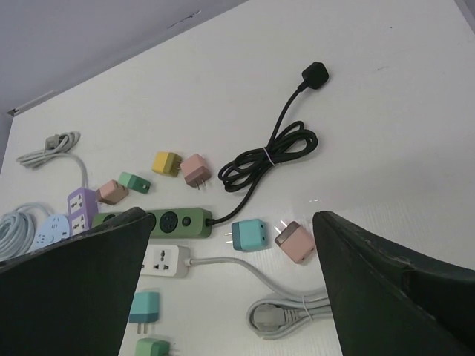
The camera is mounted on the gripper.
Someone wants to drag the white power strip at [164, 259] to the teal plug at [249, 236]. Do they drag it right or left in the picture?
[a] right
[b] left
[a] right
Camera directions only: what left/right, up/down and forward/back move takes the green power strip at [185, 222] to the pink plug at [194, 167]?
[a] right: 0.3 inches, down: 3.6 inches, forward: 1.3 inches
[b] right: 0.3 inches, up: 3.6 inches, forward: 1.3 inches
[b] right: 0.3 inches, up: 3.6 inches, forward: 1.3 inches
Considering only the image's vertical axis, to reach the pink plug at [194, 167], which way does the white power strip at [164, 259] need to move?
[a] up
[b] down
[a] up
